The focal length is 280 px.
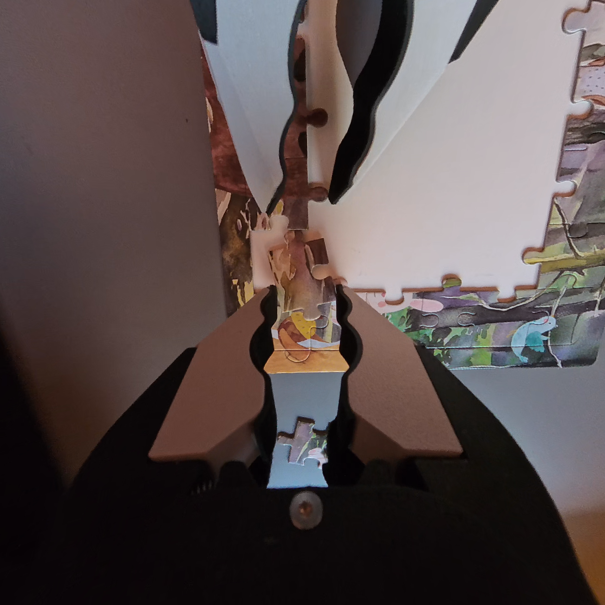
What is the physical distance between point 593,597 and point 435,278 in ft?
0.429

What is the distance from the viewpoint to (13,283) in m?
0.161

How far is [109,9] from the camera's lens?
13.3 centimetres

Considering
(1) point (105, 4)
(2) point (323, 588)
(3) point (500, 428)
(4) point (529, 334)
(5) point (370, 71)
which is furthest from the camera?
(4) point (529, 334)

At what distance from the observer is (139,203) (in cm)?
15.0

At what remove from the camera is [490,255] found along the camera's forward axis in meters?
0.150

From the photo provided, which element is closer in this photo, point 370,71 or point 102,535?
point 102,535

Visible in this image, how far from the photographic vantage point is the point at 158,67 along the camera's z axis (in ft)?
0.449

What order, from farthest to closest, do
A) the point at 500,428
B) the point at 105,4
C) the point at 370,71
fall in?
the point at 105,4, the point at 370,71, the point at 500,428

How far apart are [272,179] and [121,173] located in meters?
0.090

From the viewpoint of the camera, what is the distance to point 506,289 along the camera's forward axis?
154 mm

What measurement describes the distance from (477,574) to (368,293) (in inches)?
4.93

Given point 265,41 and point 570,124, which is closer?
point 265,41

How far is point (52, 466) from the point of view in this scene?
186 mm

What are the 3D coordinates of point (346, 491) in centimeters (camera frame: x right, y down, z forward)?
(0.8, 3.6, 5.1)

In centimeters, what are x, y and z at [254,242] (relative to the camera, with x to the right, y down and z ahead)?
(-2.5, -3.1, 15.3)

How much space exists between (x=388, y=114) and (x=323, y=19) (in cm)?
6.9

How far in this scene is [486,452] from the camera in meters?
0.061

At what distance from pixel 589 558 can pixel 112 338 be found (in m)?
0.366

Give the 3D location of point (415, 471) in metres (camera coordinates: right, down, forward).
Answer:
(0.024, 0.037, 0.059)

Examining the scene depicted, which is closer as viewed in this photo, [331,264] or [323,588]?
[323,588]

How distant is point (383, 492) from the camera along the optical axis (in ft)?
0.166

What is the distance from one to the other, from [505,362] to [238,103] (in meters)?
0.185
